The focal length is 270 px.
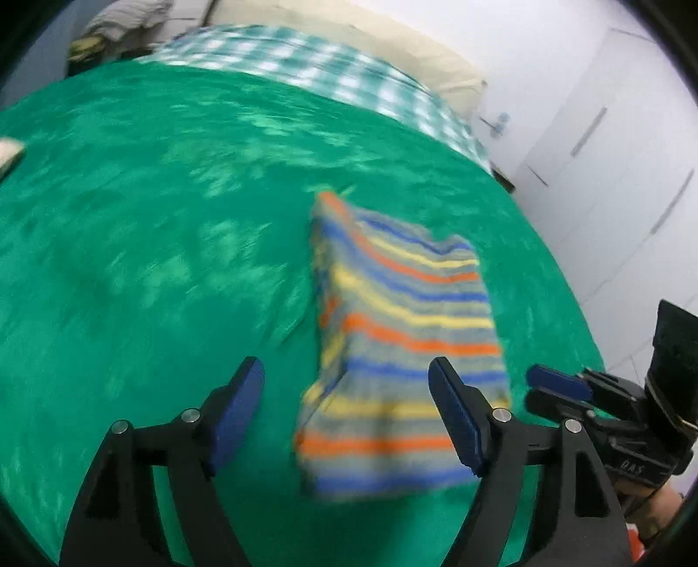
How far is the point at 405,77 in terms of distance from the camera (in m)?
1.04

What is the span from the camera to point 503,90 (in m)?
1.17

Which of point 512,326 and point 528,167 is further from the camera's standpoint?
point 528,167

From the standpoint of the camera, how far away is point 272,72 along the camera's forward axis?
30.87 inches

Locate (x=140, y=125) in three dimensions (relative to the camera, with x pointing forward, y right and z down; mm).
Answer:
(269, -317, -255)

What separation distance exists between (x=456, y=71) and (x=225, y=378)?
67.43 inches

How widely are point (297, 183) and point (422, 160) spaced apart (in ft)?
1.46

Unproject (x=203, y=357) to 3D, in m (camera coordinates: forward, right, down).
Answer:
(0.155, -0.092, 0.044)

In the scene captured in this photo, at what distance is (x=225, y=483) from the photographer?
116 mm

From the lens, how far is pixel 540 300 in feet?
1.40

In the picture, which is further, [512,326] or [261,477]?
[512,326]

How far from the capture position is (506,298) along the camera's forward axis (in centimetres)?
35.7

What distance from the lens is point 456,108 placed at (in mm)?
1210

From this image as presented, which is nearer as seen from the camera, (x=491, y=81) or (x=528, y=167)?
(x=491, y=81)

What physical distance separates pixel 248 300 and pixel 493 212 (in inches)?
25.51

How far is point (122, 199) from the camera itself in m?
0.19

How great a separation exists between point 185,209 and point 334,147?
0.31 m

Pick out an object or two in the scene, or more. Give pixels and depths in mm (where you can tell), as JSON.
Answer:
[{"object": "green bedspread", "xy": [152, 217], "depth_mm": 196}, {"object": "checkered sheet", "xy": [305, 65], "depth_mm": 854}, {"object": "folded striped sweater", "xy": [405, 314]}]
